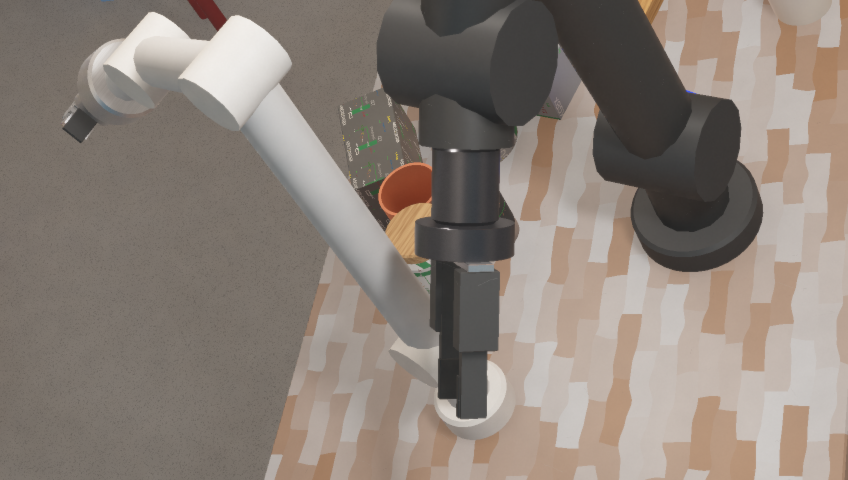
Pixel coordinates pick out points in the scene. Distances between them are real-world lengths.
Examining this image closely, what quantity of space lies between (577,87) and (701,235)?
286 mm

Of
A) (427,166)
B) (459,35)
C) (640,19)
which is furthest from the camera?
(427,166)

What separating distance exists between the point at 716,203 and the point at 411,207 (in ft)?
0.979

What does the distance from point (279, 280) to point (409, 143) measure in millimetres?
1164

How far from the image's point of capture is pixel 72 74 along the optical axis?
3.359 meters

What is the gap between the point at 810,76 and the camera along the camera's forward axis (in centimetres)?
155.7

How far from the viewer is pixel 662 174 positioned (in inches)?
53.95

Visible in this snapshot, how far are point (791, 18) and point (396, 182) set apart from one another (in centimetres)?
45.0

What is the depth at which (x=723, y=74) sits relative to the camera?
1602 millimetres

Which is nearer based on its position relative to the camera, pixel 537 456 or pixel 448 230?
pixel 448 230

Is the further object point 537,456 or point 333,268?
point 333,268

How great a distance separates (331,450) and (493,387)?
0.189 m

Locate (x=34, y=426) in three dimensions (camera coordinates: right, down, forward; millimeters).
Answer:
(-722, 346, 2807)

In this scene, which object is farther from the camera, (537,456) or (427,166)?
(427,166)

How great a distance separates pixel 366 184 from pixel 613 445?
0.393 m

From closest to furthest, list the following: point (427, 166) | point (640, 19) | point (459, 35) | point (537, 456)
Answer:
point (459, 35) < point (640, 19) < point (537, 456) < point (427, 166)

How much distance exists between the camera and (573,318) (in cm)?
149.9

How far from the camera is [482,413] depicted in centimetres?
117.4

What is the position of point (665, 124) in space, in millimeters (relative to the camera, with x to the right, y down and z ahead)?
(212, -101, 1327)

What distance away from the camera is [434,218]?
117.0 cm

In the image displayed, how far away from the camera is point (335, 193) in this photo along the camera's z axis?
1.188 metres

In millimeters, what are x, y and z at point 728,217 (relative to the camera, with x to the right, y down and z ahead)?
(293, -22, 1454)

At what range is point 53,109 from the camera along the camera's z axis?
130.51 inches
